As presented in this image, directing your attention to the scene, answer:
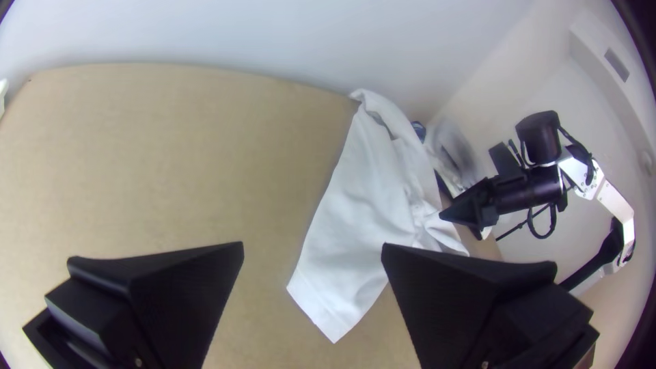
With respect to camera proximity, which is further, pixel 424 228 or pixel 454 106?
pixel 454 106

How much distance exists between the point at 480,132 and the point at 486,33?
18.02 inches

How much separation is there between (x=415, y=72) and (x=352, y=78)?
266mm

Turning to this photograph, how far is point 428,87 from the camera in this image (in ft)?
2.739

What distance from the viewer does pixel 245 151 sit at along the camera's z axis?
305 millimetres

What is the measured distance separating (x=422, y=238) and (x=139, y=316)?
37.8 cm

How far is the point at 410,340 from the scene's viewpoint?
25.2 cm

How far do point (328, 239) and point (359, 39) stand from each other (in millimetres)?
594

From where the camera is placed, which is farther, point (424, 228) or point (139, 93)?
point (424, 228)

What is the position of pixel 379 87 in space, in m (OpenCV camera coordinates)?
(0.247, -0.370, 0.775)

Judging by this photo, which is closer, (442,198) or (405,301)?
(405,301)

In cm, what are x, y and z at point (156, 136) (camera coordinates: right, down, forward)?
(-19.7, -6.7, 24.7)

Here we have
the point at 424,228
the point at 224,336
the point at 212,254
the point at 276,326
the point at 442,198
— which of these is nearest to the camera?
the point at 212,254

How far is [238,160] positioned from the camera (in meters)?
0.291

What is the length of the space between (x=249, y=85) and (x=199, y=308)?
1.346 ft

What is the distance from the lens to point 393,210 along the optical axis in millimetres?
332

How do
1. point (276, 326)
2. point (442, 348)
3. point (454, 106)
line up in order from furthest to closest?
point (454, 106)
point (276, 326)
point (442, 348)

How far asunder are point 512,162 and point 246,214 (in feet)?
1.157

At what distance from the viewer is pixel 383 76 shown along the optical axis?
2.412 feet

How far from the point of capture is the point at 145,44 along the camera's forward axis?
1.267ft

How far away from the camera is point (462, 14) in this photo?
0.518 metres

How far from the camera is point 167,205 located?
0.699 ft

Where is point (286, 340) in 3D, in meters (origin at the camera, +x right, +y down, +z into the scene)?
(-0.024, 0.147, 0.193)
